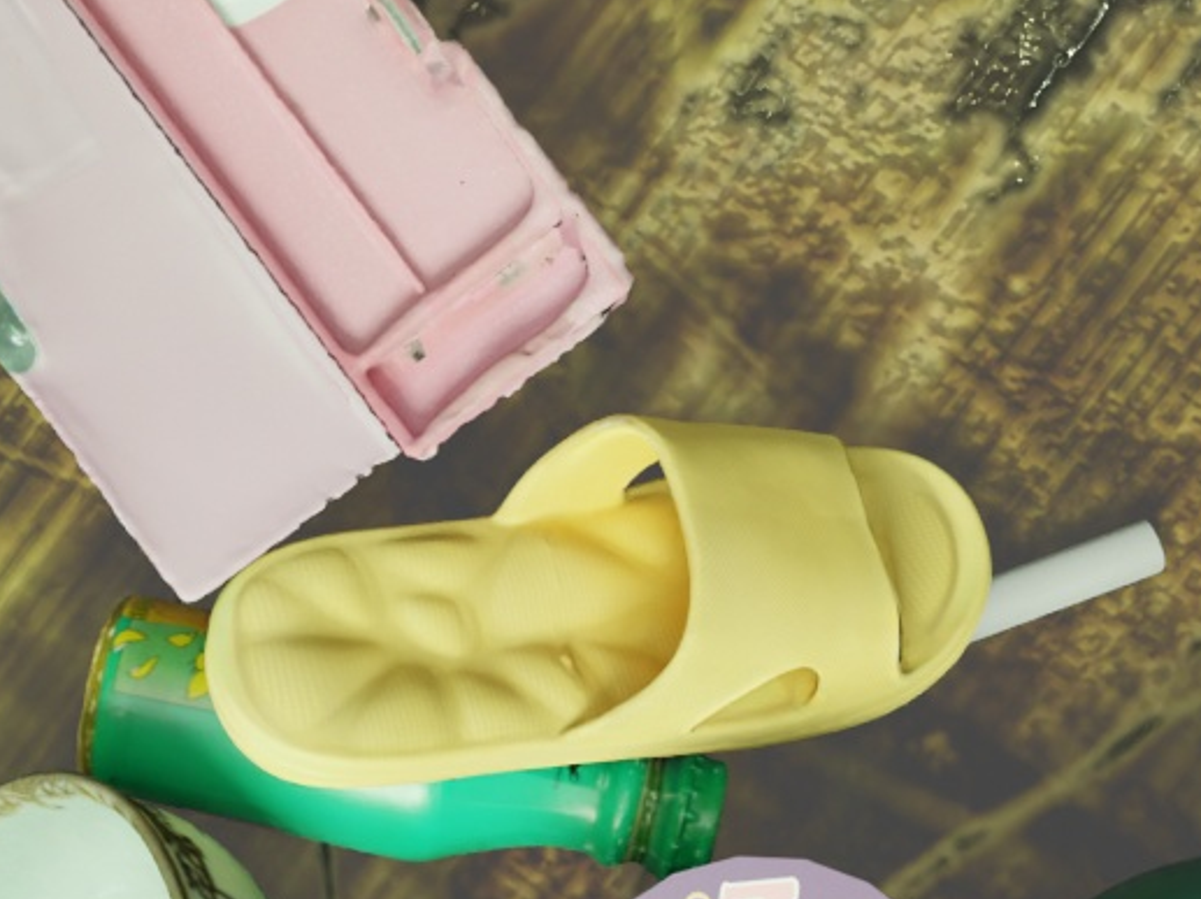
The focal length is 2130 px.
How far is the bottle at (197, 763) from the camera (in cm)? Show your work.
Opposite edges: (85, 681), (709, 857)
Actual size across the view ≈ 21.4 cm
Size in the image = sqrt((709 - 85)^2 + (857 - 681)^2) = 648 px
Distance = focal length * actual size / size in the image = 2130 * 21.4 / 648 = 70.3 cm
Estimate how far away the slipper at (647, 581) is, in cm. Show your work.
Opposite edges: (203, 645), (993, 557)
Actual size across the view ≈ 24.6 cm
Size in the image = sqrt((993 - 203)^2 + (645 - 557)^2) = 795 px
Distance = focal length * actual size / size in the image = 2130 * 24.6 / 795 = 65.9 cm
